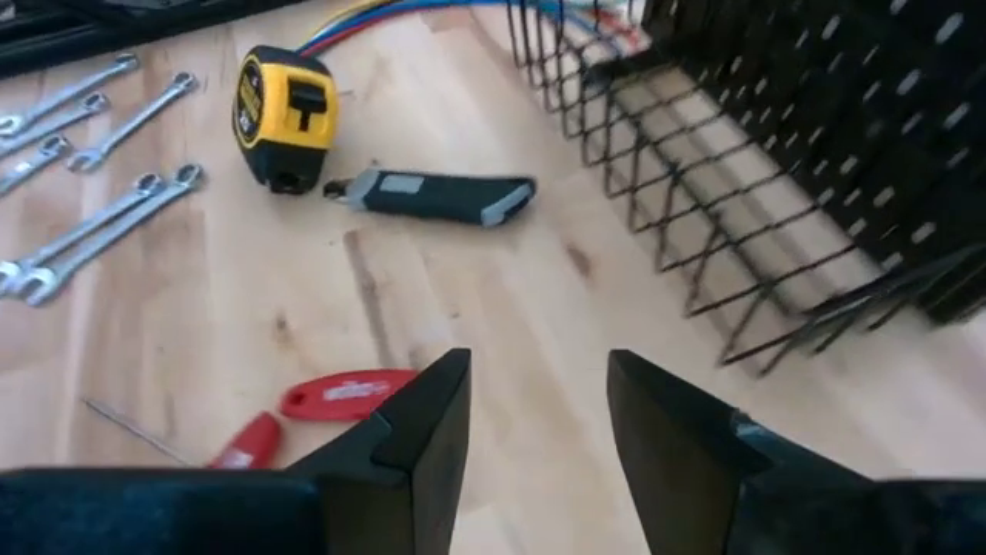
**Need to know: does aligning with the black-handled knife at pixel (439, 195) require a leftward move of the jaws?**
yes

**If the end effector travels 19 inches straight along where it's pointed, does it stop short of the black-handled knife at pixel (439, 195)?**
no

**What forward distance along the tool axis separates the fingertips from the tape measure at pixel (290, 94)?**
approximately 24.2 centimetres

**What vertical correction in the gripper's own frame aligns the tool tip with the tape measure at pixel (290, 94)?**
up by 5.5 centimetres

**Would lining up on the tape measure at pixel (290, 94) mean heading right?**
no

